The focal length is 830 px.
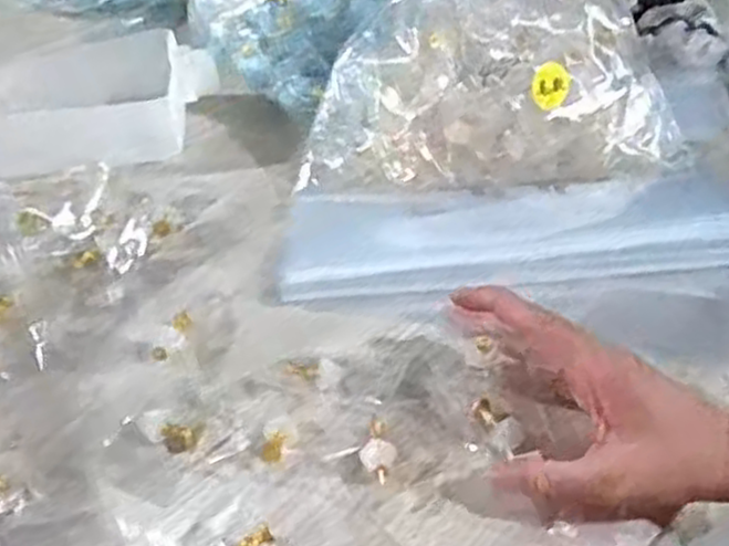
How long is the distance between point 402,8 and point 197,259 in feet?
0.71

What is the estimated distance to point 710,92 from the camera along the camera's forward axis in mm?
652

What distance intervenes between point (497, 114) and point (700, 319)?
0.18 m

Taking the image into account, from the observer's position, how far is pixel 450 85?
52.7cm

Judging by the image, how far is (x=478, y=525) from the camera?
40.3 centimetres

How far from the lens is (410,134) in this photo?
0.55 m

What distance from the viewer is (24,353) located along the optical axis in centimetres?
48.9

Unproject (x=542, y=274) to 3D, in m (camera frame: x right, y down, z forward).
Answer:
(0.114, 0.001, 0.519)

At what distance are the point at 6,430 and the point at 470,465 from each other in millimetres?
241

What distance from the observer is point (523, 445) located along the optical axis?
43.1cm

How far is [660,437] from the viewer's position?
1.221 feet

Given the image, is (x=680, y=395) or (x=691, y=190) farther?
(x=691, y=190)

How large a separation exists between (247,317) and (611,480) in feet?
0.78

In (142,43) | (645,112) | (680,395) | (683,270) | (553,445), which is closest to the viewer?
(680,395)

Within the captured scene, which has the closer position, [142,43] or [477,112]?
[477,112]

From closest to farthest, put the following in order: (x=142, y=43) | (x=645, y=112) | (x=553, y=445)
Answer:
(x=553, y=445) < (x=645, y=112) < (x=142, y=43)

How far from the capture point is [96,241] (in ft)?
1.79

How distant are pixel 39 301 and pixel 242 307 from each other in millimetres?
120

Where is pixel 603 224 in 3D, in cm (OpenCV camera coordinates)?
(16.0, -3.2, 54.0)

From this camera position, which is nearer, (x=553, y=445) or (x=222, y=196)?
(x=553, y=445)

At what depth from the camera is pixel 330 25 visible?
1.958ft

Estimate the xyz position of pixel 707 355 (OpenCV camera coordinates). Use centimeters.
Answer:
(20.2, 4.9, 47.2)

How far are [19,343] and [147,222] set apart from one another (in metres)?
0.11
